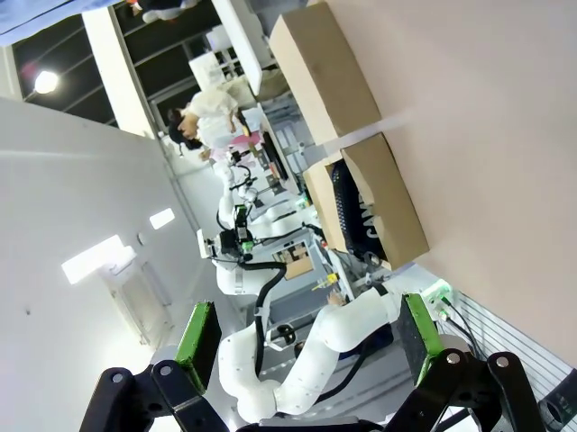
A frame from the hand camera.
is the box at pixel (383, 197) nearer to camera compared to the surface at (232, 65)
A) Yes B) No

A) Yes

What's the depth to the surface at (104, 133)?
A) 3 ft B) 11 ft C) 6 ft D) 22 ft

B) 11 ft

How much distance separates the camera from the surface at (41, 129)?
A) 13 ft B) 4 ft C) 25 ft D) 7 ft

D) 7 ft

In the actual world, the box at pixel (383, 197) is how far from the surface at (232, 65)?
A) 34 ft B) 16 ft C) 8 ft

B) 16 ft

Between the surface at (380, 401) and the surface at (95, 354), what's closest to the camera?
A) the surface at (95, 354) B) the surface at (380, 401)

A) the surface at (95, 354)

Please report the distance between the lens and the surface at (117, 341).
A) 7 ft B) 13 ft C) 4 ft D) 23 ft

A) 7 ft

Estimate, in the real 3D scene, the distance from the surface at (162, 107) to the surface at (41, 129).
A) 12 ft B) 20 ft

A) 12 ft

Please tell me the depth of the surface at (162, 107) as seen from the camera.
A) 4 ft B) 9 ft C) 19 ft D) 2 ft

C) 19 ft

